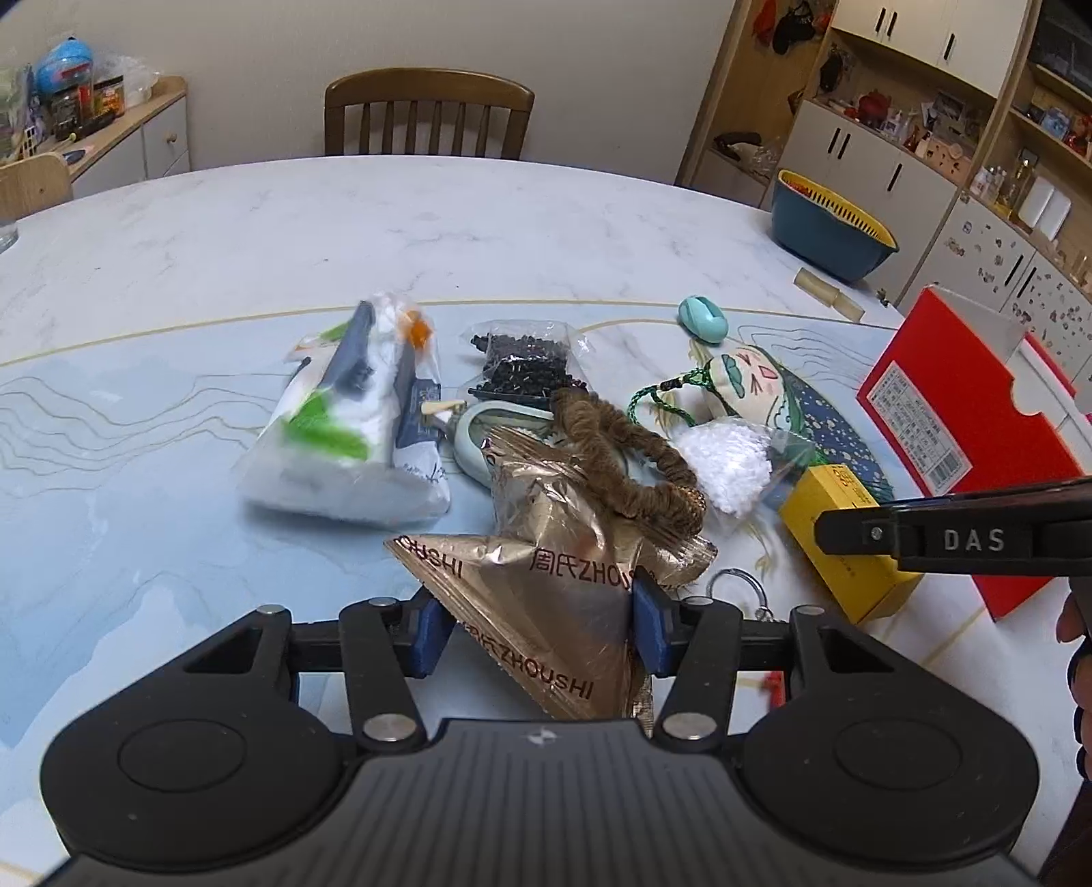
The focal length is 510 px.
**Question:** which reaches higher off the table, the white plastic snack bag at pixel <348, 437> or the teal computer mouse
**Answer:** It's the white plastic snack bag.

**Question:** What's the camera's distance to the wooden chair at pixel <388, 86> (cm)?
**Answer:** Depth: 82.4 cm.

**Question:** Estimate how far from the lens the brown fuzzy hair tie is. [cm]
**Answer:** It's 16.8 cm away.

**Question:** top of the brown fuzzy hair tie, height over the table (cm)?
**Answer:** It reaches 6.3 cm.

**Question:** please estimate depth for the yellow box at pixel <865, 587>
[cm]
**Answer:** 17.8 cm, roughly.

